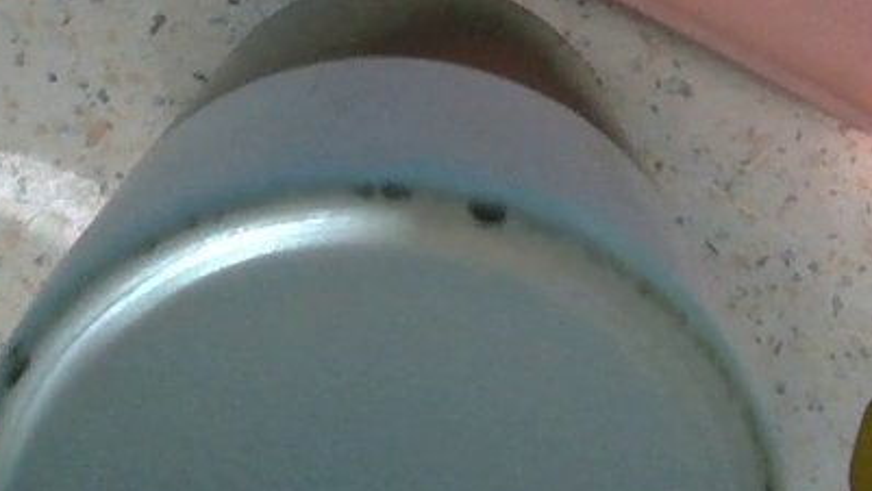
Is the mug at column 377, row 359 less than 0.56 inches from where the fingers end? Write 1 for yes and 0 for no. 0
